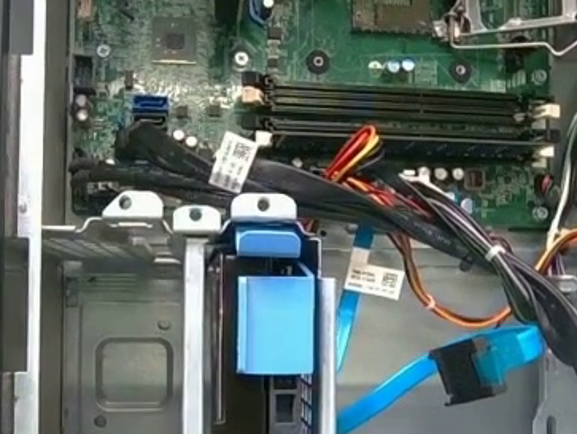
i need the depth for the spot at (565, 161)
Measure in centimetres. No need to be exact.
Roughly 34cm

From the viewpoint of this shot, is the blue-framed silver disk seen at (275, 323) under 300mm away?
Yes

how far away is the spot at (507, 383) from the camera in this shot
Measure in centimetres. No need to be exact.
Roughly 34cm

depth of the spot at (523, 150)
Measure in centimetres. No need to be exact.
Roughly 32cm

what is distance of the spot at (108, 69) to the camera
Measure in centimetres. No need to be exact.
Roughly 31cm

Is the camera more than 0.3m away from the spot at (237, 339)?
No

